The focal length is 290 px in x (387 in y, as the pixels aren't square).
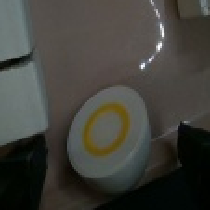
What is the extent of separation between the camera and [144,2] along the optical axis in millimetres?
139

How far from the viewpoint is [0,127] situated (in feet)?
0.343

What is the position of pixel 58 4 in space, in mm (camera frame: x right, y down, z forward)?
(-21, -34, 131)

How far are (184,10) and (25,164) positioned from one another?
0.281 feet

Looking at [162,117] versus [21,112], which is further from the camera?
[162,117]

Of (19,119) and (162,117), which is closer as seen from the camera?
(19,119)

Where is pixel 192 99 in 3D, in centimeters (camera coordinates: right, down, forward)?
(4.4, -0.2, 14.9)

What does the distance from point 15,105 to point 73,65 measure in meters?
0.038

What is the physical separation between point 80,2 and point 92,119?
0.040 metres

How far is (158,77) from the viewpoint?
144 mm

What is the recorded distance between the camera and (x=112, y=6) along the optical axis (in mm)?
136

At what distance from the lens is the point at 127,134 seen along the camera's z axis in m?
0.125

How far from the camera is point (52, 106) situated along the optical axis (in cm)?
13.5

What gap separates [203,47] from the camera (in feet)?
0.485

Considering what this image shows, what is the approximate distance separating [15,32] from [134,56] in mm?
60

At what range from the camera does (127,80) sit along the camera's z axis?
0.141m

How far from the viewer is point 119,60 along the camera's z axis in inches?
5.49

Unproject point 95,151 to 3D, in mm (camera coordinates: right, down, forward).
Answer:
(-4, 15, 126)

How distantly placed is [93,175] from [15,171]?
0.034m
